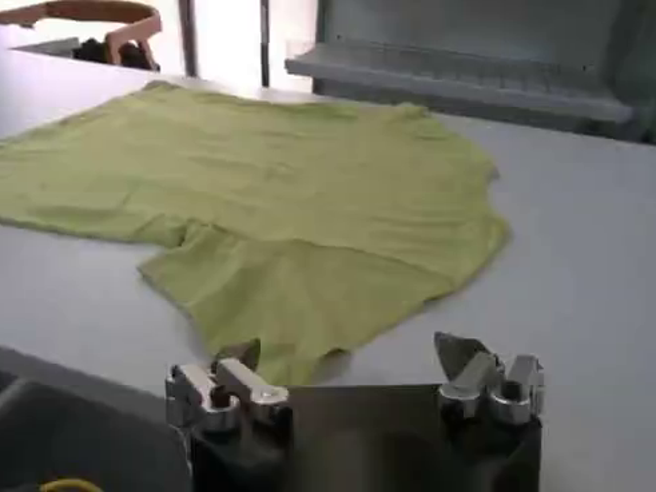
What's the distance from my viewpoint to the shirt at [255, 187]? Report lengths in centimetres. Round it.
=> Approximately 43 cm
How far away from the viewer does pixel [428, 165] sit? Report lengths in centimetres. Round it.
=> Approximately 50 cm
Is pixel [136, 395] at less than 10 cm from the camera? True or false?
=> False
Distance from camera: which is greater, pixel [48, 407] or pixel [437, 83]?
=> Pixel [437, 83]
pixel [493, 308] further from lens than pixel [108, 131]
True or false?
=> False
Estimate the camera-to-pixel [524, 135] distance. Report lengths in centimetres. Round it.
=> Approximately 62 cm
